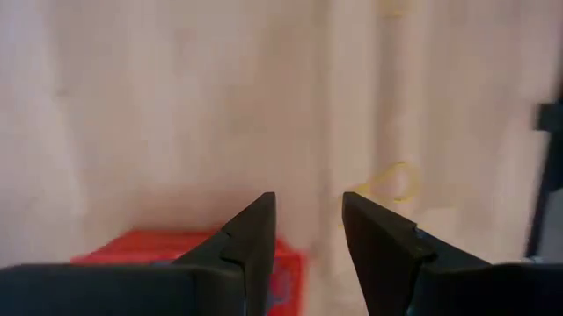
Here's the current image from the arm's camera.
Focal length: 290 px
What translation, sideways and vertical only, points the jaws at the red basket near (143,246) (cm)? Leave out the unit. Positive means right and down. (-10.9, 6.9)
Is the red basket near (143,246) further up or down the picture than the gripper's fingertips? down
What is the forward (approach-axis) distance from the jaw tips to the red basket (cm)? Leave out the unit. 7.0
